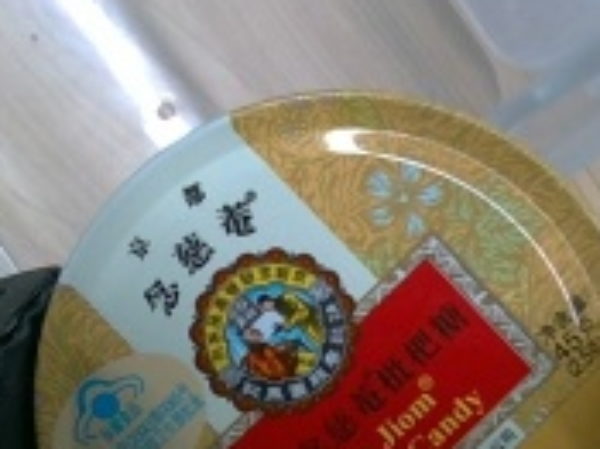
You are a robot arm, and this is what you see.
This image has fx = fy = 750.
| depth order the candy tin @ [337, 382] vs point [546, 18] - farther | point [546, 18] |
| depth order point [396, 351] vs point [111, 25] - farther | point [111, 25] |
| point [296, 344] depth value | 0.075 m |
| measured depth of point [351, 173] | 0.076 m |
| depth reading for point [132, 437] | 0.076 m |
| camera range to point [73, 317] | 0.076 m |
